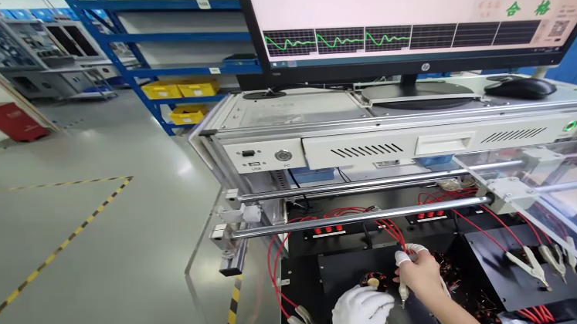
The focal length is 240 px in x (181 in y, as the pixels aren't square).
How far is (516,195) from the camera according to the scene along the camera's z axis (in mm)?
248

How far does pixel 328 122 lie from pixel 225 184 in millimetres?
201

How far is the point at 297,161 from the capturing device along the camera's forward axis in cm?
38.8

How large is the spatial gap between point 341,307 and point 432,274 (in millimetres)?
147

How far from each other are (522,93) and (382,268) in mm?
478

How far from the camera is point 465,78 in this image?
0.520 metres

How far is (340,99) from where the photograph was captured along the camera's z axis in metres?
0.479

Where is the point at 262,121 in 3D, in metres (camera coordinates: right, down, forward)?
(-0.032, -0.071, 0.392)

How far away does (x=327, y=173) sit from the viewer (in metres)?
0.957

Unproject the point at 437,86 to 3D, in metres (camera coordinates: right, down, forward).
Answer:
(0.280, -0.193, 0.460)

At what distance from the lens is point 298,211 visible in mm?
762

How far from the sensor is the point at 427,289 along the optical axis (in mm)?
249

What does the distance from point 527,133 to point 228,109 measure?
19.73 inches

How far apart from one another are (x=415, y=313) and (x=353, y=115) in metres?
0.448

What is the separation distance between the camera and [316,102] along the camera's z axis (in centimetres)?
48.1

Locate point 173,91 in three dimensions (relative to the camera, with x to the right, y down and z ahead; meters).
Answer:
(-1.250, -1.008, 3.625)

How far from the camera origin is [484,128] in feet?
1.083
